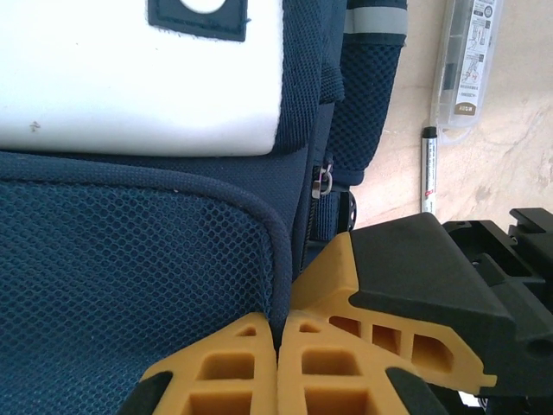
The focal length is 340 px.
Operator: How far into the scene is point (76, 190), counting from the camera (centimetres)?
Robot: Maybe 8.1 centimetres.
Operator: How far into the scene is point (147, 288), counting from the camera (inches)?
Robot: That's 3.5 inches.
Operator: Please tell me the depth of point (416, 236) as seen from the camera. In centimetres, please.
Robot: Maybe 11.1 centimetres.
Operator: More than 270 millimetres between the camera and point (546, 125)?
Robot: yep
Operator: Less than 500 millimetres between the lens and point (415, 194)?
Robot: yep
